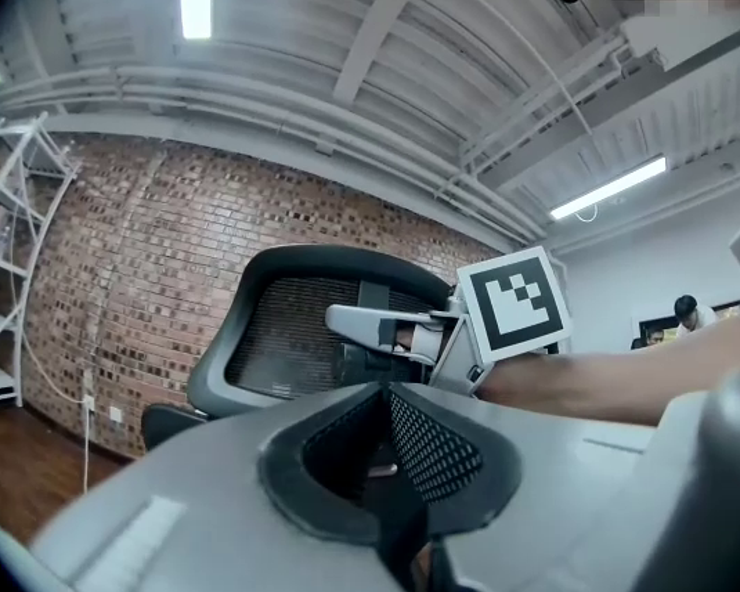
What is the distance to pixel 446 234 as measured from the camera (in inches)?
79.04

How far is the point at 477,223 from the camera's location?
223.3 centimetres

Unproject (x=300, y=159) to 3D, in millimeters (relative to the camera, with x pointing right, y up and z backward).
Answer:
(-589, 1113, -1499)

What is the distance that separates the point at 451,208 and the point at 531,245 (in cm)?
131.9

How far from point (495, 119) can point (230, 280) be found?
7.693 ft

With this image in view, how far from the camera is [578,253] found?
2.071 metres

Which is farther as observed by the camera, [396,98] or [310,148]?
[310,148]

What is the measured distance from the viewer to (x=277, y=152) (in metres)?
1.423

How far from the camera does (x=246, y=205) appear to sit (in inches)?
51.01

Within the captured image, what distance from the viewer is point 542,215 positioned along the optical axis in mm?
2185

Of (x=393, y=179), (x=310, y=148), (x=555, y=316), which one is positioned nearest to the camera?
(x=555, y=316)

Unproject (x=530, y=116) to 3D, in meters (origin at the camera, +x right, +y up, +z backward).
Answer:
(1.318, 1.508, -1.100)

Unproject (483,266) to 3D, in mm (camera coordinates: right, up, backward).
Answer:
(77, 20, -128)

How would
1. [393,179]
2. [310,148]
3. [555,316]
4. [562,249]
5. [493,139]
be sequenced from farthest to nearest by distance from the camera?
[562,249]
[393,179]
[310,148]
[493,139]
[555,316]

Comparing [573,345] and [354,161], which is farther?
[573,345]

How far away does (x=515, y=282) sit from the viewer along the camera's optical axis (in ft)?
0.389

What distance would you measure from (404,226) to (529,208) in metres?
1.879

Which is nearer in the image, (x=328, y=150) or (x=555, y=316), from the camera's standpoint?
(x=555, y=316)

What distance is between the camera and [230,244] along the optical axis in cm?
122.3

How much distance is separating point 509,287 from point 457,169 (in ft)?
5.964

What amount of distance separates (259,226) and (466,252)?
197.4 centimetres

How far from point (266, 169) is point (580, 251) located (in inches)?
149.96

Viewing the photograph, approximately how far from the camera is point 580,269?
80.30 inches
